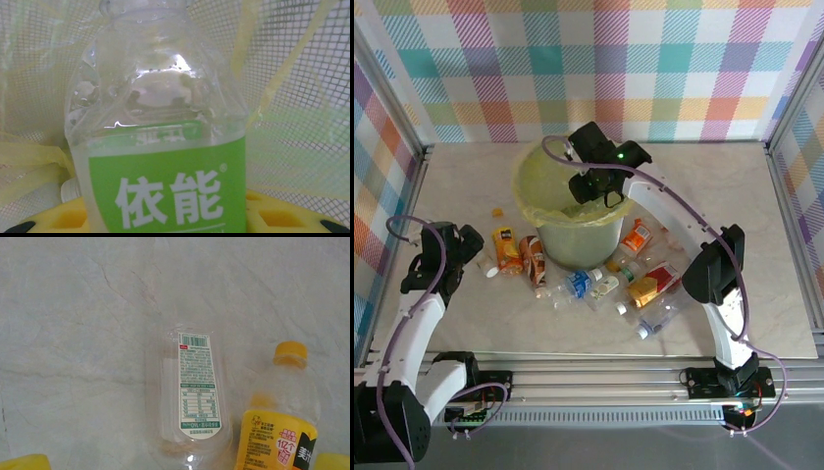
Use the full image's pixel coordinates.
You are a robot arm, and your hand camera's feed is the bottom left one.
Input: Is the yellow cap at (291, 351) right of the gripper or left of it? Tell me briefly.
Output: In this image, the yellow cap at (291, 351) sits on the gripper's right.
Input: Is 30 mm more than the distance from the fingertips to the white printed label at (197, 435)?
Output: No.
